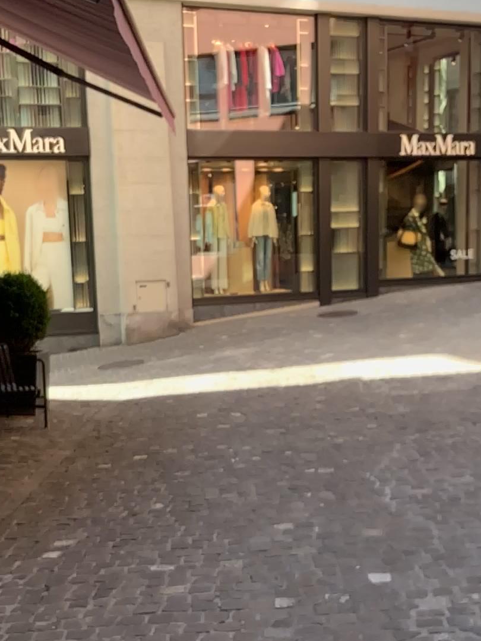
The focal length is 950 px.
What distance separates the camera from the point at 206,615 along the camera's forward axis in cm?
341

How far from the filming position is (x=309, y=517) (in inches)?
179

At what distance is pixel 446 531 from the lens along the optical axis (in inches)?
164

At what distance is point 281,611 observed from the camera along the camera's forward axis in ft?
11.1

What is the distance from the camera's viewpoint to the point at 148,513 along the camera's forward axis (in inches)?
192

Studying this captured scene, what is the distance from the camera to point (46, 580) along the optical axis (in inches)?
157
